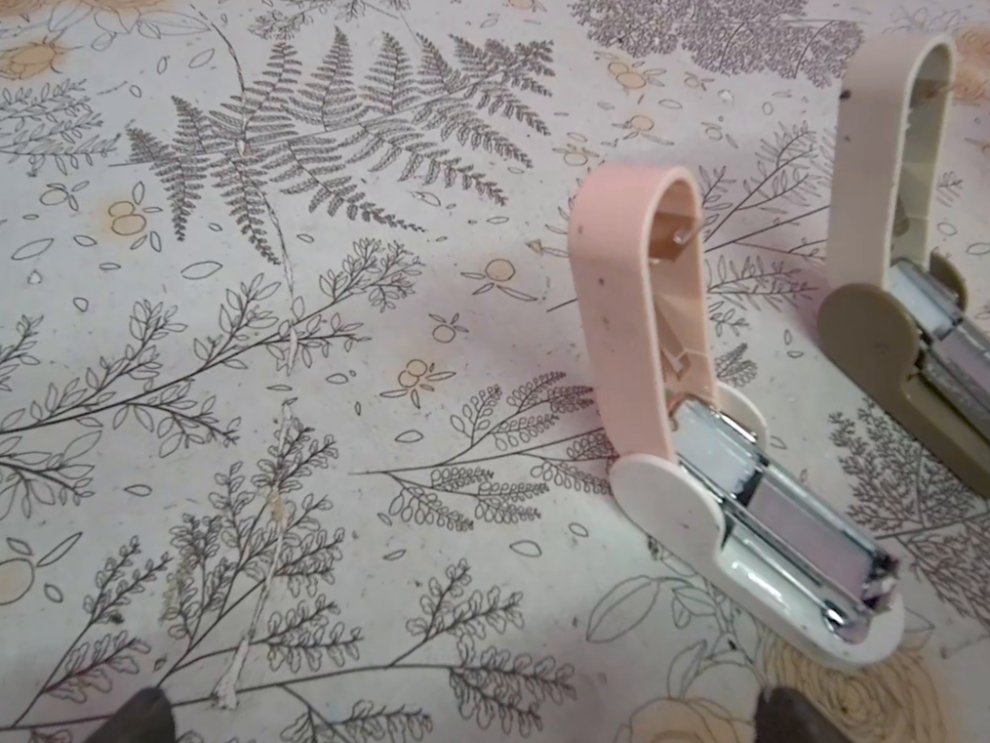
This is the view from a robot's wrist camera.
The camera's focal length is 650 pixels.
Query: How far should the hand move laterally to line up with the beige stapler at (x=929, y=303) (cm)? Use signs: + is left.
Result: -12.2
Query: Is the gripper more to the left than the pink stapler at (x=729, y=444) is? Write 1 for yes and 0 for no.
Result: 1
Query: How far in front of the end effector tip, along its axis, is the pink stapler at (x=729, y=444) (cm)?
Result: 5.8
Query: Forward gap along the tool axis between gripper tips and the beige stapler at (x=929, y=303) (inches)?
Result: 3.8
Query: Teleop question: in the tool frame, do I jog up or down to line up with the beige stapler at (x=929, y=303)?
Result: up
